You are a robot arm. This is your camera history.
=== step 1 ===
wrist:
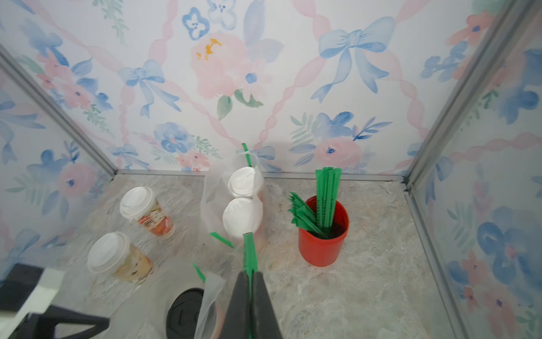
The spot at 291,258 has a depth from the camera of 21.8 in.
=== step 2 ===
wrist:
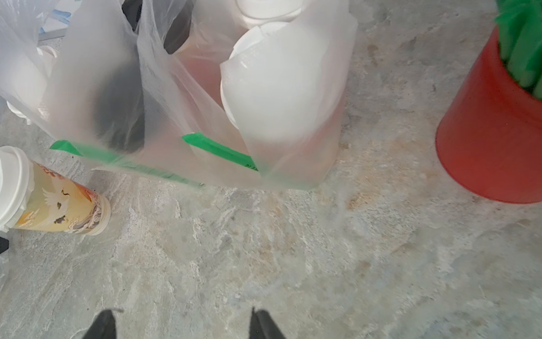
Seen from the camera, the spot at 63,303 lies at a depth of 15.9 in.
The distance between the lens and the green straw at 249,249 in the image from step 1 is 4.1 in.
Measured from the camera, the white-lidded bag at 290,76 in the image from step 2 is 6.9 in away.
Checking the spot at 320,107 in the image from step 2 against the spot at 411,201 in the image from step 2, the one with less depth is the spot at 320,107 in the image from step 2.
